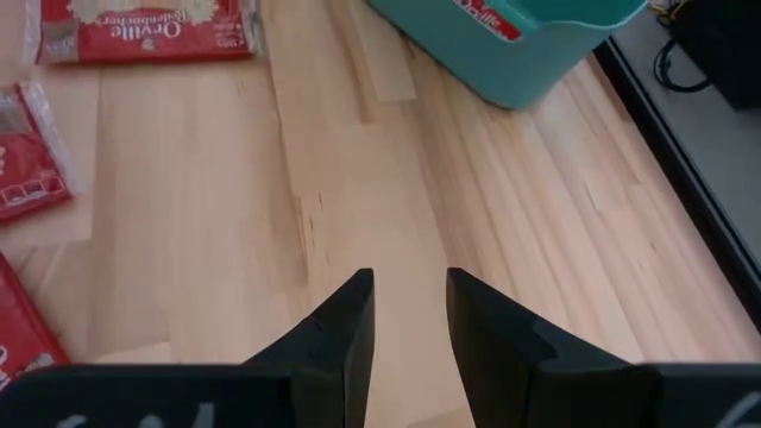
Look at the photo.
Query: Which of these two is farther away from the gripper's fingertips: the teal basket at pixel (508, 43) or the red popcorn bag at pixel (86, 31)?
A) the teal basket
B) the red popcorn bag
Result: B) the red popcorn bag
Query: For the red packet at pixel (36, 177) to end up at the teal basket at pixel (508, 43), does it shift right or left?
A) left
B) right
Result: B) right
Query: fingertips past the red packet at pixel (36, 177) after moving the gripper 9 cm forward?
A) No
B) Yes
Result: A) No
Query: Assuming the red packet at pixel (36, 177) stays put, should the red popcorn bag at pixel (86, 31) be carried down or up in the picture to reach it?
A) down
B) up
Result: A) down
